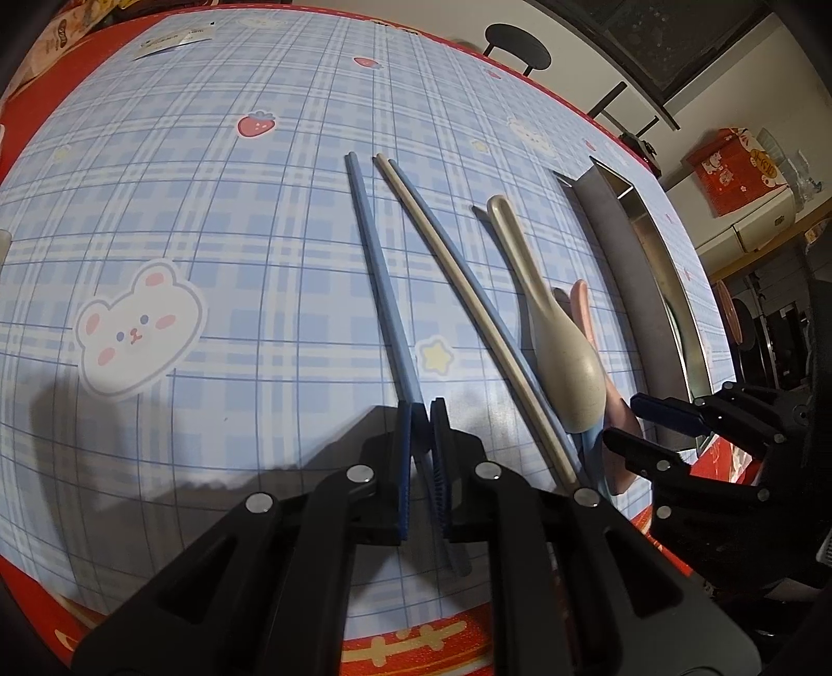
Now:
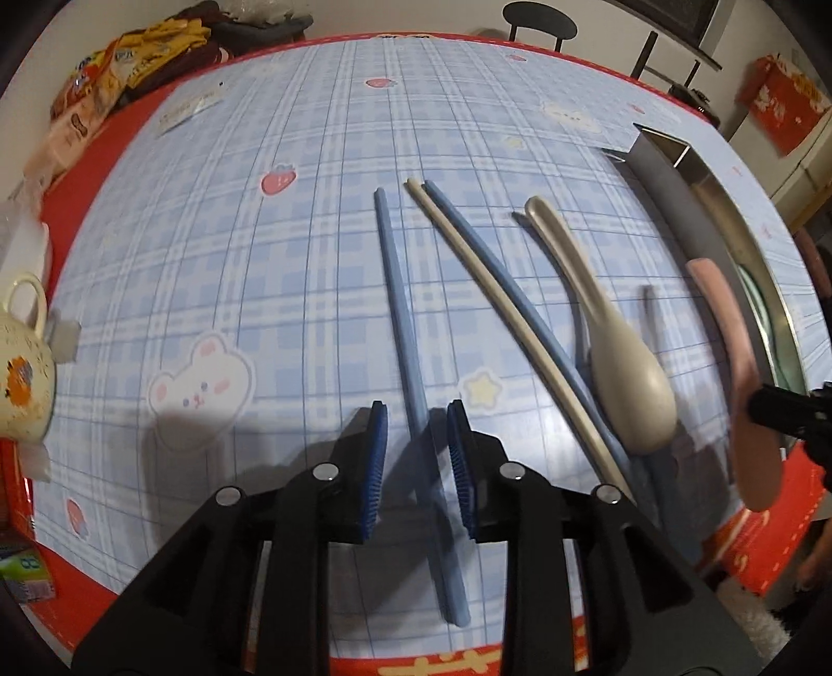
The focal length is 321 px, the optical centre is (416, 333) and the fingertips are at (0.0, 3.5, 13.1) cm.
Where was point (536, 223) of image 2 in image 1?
[496, 219]
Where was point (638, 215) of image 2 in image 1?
[577, 234]
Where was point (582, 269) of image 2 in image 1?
[532, 266]
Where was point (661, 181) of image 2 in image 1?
[604, 210]
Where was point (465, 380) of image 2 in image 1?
[420, 344]
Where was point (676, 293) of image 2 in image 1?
[602, 304]
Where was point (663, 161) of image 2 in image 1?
[610, 193]
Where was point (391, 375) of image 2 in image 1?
[352, 330]
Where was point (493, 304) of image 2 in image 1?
[449, 281]
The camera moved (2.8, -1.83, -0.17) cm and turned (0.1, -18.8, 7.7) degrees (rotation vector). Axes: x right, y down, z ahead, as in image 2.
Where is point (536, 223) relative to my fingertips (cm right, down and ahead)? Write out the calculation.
Match in image 1: (496, 219)
Lens distortion: too large to triangulate
Depth by eye ≈ 16.4 cm
Right of the camera ≈ 6.8 cm
Down from the camera ≈ -6.2 cm
From the fingertips = (right, down, depth) − fingertips = (6.8, -6.2, 16.4) − (0.0, 3.5, 13.1) = (6.8, -9.7, 3.3) cm
Would closing now pinch that exact spot? no
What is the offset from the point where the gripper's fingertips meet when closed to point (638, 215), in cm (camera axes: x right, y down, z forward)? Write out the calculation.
Match in image 1: (577, 234)
Lens distortion: too large to triangulate
Depth by eye ≈ 18.8 cm
Right of the camera ≈ 16.9 cm
Down from the camera ≈ -9.0 cm
From the fingertips = (right, down, depth) − fingertips = (16.9, -9.0, 18.8) − (0.0, 3.5, 13.1) = (16.9, -12.5, 5.7) cm
Would closing now pinch that exact spot? no
